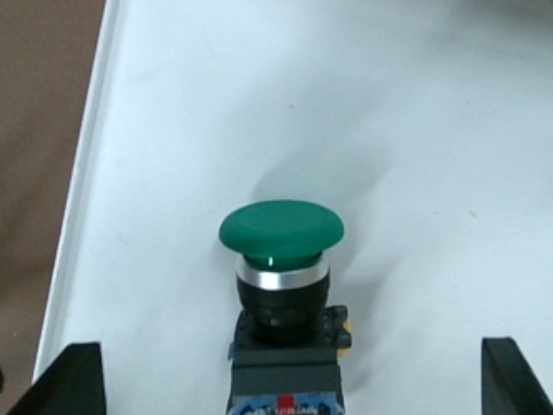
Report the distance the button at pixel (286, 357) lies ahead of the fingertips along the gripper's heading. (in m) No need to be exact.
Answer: 0.04 m
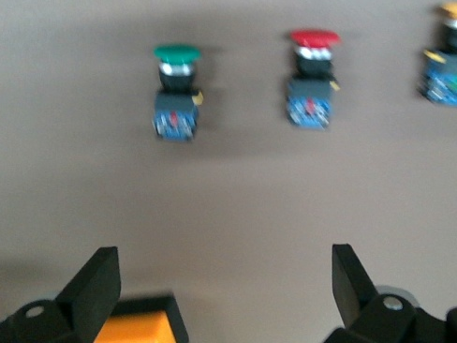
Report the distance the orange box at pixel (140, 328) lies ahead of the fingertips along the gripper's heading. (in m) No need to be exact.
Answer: 0.18 m
